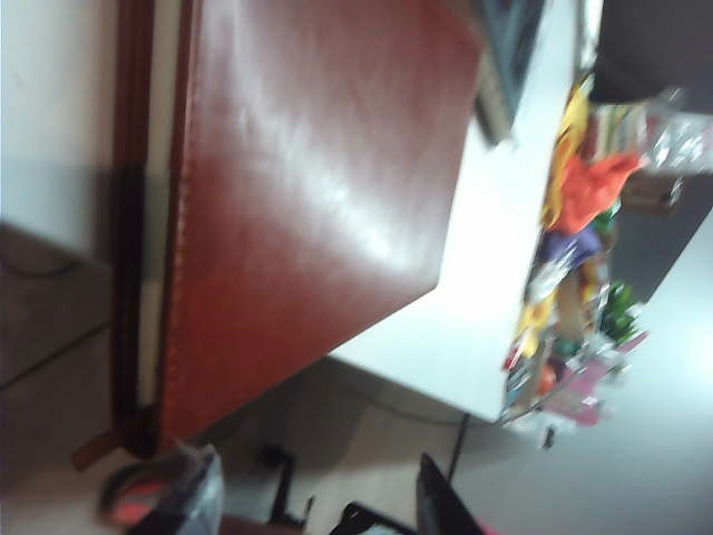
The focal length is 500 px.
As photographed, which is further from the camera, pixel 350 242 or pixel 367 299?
pixel 367 299

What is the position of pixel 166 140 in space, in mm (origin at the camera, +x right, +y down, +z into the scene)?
(-42, -27, 107)

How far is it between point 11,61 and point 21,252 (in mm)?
39

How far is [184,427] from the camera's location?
126mm

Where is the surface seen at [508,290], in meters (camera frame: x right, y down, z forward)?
(0.214, 0.032, 0.760)

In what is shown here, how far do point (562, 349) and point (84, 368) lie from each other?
1052 millimetres

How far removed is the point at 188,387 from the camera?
124 millimetres

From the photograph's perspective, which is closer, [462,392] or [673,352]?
[462,392]

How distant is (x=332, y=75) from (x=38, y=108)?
0.257 ft

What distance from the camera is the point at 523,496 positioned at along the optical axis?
3812 millimetres

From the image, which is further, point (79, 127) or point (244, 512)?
point (244, 512)

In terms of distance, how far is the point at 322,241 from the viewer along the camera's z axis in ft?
0.54

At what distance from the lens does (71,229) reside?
11.1 cm

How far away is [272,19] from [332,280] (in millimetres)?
86

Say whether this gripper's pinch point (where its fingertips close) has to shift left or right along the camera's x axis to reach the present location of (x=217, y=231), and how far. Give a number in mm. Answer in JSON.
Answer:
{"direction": "left", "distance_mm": 26}

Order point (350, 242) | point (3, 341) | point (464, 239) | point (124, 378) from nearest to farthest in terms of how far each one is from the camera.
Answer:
point (124, 378)
point (350, 242)
point (464, 239)
point (3, 341)

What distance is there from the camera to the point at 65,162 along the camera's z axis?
0.349ft

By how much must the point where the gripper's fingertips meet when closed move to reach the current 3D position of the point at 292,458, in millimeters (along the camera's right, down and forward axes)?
(-253, 639, 1714)

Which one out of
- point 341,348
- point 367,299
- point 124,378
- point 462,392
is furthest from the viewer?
point 462,392

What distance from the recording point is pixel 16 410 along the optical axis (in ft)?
2.98

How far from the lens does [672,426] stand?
3503 millimetres

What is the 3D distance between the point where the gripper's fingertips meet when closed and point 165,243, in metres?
0.06

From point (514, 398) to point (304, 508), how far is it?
122.3 centimetres

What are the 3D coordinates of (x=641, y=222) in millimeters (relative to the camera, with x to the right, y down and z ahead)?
(780, -132, 1443)

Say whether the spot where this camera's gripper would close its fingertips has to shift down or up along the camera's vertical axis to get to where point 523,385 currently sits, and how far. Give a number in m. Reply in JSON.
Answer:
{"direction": "down", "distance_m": 0.210}

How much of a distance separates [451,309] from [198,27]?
37.7cm

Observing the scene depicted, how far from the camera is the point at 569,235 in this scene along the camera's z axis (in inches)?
39.49
